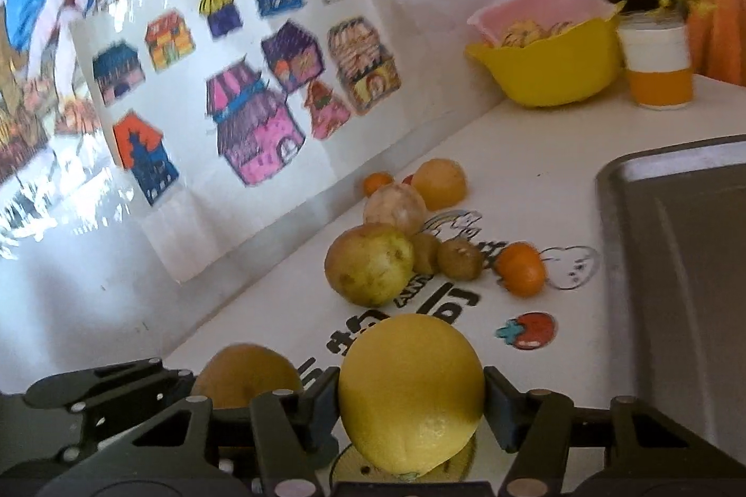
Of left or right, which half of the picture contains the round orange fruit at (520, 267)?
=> right
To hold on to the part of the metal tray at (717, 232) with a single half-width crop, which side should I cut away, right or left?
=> left
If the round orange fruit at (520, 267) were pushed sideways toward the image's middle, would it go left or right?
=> left
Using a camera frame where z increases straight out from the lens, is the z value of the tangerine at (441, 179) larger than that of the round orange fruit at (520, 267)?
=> yes
